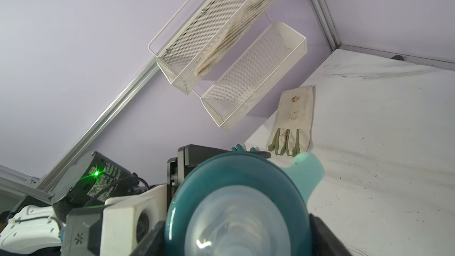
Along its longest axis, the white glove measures 23.8 cm.
